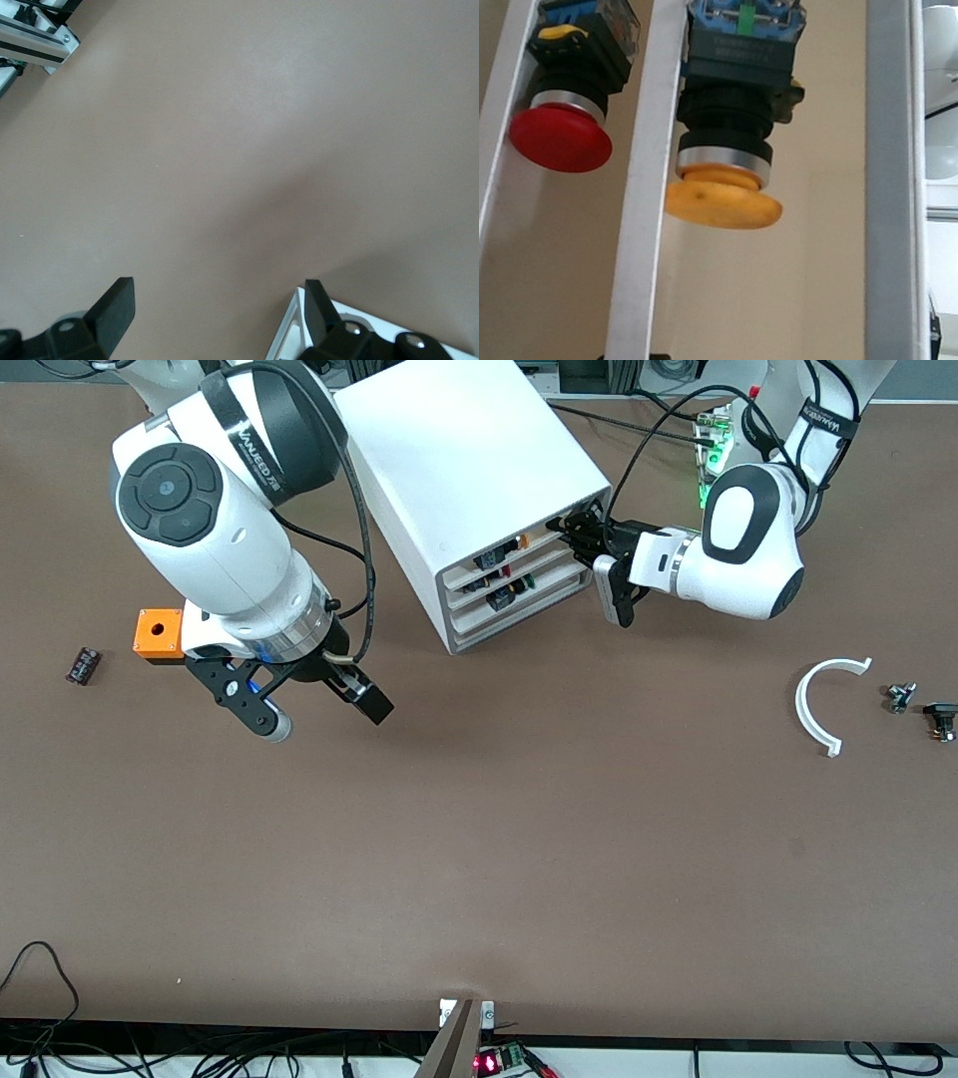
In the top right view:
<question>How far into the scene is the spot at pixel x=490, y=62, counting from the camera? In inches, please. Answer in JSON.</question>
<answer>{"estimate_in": 8.8}</answer>
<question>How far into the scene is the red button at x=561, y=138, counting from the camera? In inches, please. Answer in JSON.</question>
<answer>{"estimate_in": 7.2}</answer>
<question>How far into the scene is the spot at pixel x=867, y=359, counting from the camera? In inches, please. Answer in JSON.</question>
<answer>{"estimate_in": 4.4}</answer>
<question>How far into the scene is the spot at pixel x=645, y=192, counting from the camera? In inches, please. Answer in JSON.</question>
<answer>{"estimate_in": 5.7}</answer>
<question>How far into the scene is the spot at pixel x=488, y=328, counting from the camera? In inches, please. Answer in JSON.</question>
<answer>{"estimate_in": 6.6}</answer>
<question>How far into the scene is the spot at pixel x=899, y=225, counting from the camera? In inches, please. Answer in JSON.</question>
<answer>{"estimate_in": 4.7}</answer>
